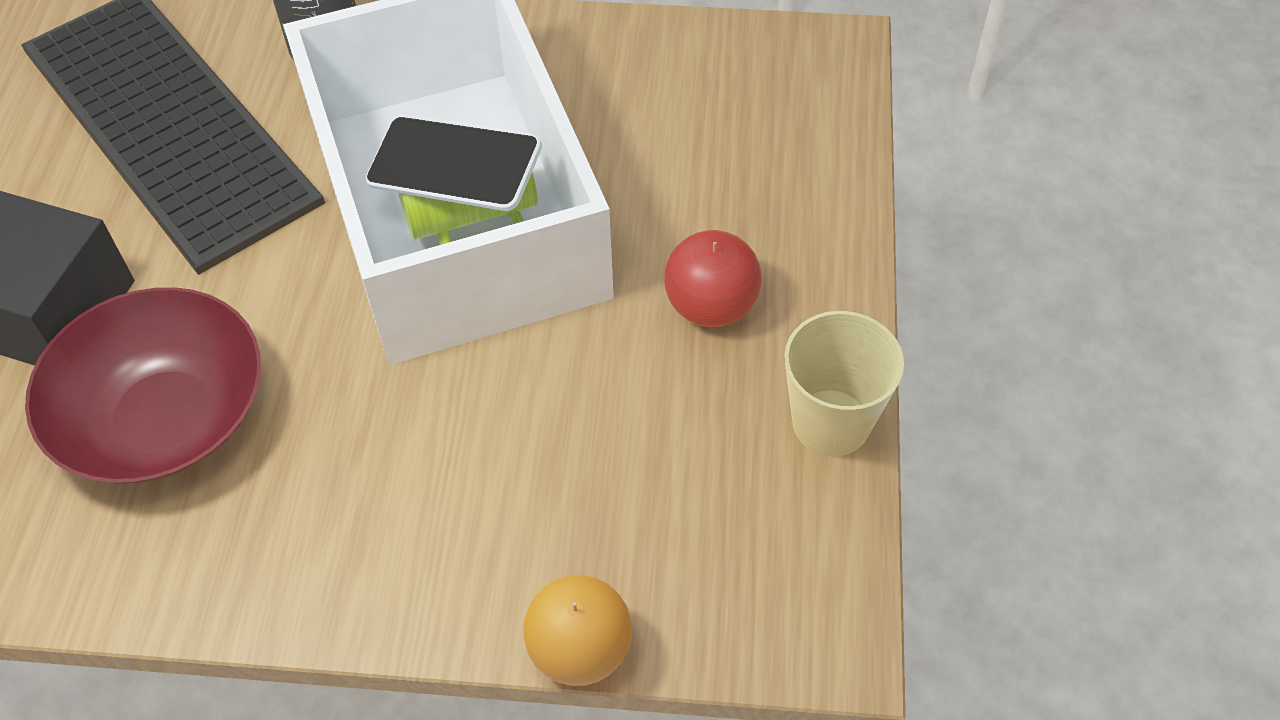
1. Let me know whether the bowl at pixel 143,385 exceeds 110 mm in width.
yes
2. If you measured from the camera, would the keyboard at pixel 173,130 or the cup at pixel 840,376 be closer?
cup
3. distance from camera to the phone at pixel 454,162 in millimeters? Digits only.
1124
